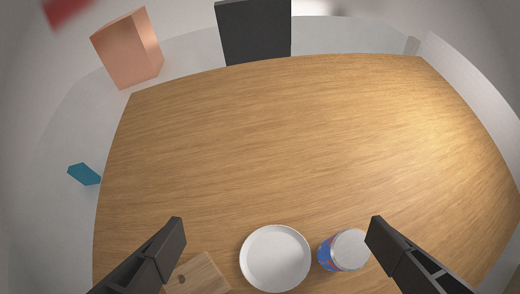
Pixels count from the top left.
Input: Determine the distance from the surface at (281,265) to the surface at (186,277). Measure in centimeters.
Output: 19.7
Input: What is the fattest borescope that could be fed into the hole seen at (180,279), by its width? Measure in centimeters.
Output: 2.1
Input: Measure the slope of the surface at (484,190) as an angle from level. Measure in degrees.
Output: 0
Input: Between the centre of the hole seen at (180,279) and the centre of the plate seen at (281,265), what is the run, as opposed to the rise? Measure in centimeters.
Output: 20.0
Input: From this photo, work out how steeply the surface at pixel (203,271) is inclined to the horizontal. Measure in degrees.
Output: 0
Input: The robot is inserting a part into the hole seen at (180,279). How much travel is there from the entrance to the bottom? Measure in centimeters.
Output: 1.0
